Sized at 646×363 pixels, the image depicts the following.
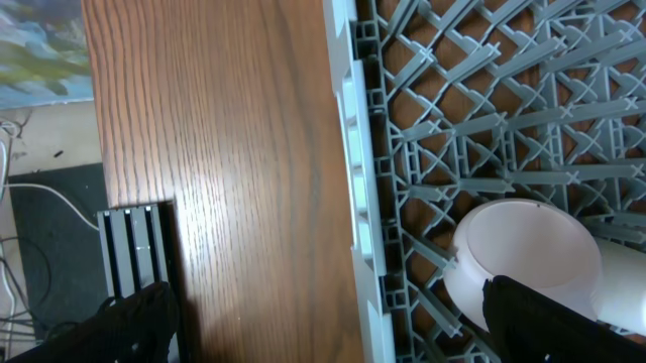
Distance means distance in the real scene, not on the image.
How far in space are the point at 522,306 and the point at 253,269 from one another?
0.293m

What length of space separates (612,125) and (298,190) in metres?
0.329

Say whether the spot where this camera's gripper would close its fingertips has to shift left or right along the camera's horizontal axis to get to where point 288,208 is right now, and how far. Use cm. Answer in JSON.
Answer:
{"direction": "left", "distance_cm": 3.6}

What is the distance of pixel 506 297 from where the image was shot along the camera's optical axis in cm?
8.2

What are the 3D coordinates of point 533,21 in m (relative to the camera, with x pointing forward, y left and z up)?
(0.334, -0.215, 0.166)

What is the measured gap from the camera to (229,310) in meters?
0.335

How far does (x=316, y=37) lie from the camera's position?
334 millimetres

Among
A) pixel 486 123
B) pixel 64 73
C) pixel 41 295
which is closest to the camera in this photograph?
pixel 486 123

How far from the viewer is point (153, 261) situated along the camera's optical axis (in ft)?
1.024

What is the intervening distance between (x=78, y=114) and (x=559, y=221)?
113.9cm

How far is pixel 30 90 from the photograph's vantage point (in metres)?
0.840

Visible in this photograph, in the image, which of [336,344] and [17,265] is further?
[17,265]

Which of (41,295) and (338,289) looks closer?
(338,289)

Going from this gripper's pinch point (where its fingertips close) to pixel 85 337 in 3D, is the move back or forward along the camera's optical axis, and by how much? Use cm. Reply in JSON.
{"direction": "back", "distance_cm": 3.1}

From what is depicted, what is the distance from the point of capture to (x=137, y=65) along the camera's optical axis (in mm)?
328

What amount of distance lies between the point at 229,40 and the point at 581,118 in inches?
14.10

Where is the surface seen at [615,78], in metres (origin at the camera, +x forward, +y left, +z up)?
(0.330, -0.296, 0.106)

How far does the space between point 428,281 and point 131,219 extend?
0.976 ft

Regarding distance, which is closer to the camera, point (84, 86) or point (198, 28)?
point (198, 28)

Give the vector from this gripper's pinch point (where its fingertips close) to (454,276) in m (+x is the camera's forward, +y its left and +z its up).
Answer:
(0.156, -0.101, -0.039)

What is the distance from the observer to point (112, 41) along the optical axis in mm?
326

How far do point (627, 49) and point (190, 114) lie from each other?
43.6 cm

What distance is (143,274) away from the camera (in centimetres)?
31.2

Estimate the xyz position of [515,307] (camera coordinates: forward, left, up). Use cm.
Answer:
(7.7, -4.5, -3.0)

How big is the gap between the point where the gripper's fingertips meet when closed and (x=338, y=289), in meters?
0.256

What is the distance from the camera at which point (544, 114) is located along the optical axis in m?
0.313

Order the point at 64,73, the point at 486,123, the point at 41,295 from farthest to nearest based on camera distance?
the point at 41,295 → the point at 64,73 → the point at 486,123
